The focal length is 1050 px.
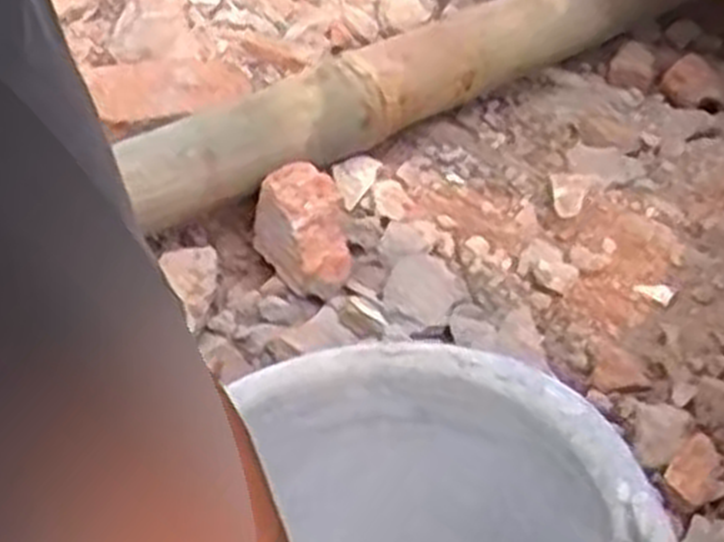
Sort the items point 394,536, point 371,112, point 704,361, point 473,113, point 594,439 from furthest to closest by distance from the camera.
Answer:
point 473,113 → point 371,112 → point 704,361 → point 394,536 → point 594,439

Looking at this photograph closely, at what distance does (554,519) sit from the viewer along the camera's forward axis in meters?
0.547

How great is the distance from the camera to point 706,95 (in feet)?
3.151

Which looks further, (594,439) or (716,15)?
(716,15)

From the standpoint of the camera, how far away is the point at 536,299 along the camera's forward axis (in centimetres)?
79.5

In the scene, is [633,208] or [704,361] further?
[633,208]

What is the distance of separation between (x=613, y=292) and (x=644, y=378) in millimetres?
83

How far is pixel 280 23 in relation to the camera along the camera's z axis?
1.003 m

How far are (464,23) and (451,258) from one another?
0.215 metres

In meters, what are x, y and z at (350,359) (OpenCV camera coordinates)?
(-0.006, 0.046, 0.554)

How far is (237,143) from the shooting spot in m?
0.804

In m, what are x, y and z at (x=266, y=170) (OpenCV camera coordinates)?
(-0.073, -0.076, 0.793)

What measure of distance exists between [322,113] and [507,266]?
18.7cm

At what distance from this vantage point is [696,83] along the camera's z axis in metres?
0.964

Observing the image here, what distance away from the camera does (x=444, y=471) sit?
56.3 cm

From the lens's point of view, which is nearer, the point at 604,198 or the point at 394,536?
the point at 394,536

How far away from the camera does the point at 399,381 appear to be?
0.553 m

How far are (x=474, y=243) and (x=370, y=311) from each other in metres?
0.110

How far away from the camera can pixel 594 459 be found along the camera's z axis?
19.40 inches

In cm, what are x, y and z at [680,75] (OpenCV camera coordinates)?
(29.1, -17.9, 97.0)

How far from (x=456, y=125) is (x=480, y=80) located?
0.050 m

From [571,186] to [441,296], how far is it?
0.465ft

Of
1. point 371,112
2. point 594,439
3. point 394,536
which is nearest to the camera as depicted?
point 594,439
